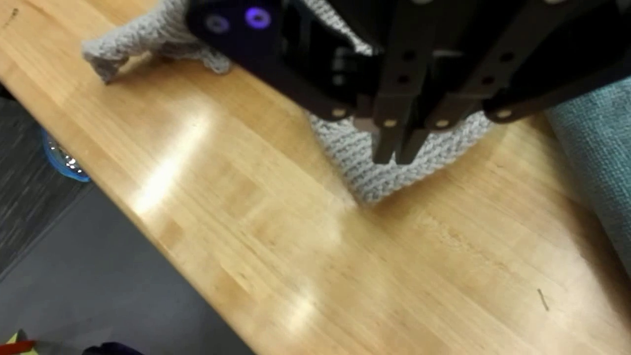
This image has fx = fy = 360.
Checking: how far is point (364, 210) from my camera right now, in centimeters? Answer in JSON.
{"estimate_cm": 19.5}

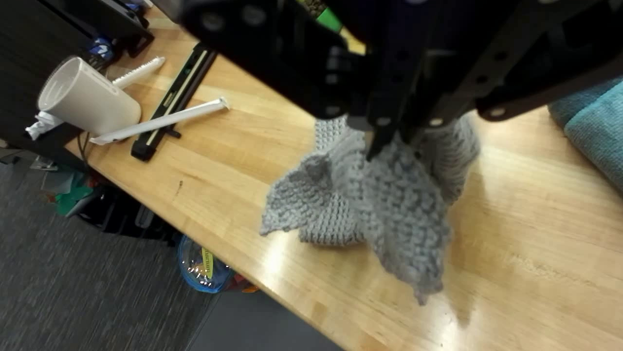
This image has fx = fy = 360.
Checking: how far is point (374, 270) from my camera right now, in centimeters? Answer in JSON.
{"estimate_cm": 26.1}

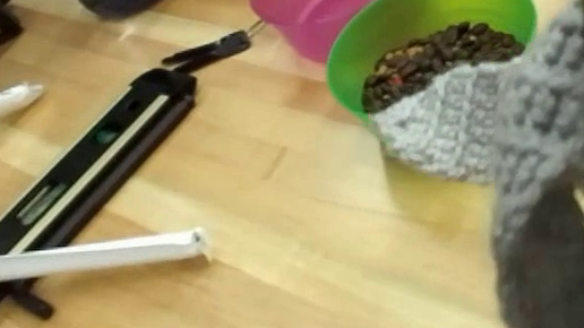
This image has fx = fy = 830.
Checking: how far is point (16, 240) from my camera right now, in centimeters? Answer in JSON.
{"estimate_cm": 47.6}

